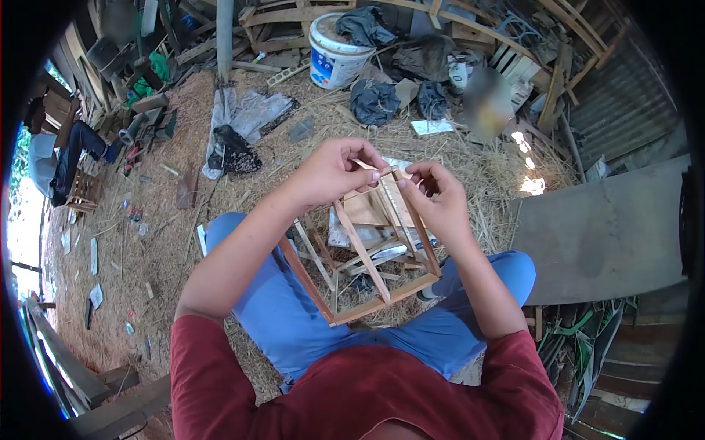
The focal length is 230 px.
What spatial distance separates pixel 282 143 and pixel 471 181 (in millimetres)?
909

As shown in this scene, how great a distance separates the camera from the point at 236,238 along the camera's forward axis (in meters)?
0.258

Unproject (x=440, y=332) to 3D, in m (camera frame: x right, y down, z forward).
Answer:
(0.195, 0.245, 0.437)

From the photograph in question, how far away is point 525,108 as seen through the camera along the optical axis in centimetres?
109.1

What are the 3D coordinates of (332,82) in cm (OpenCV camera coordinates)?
(-10.1, -69.6, 95.1)

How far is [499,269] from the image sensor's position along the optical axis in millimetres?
439

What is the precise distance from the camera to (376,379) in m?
0.241

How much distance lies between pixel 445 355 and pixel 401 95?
1094 millimetres

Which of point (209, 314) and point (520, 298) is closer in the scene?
point (209, 314)

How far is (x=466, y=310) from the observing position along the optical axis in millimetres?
440

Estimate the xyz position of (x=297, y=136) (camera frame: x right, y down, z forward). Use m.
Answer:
(-0.248, -0.385, 0.933)

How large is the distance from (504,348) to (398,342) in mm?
246

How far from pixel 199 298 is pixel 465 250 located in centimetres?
39.0

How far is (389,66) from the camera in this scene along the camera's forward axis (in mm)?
1111

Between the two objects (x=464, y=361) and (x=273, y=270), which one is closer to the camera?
(x=273, y=270)

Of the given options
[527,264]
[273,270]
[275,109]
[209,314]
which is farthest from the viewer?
[275,109]

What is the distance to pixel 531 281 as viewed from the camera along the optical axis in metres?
0.384

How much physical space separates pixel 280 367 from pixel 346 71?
3.683 feet

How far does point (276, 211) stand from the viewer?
26.6 centimetres

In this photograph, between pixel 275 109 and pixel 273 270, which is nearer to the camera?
pixel 273 270

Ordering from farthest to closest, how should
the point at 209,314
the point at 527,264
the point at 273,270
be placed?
the point at 527,264
the point at 273,270
the point at 209,314

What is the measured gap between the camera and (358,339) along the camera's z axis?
46.2 cm

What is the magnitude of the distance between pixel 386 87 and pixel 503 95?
76.0 centimetres
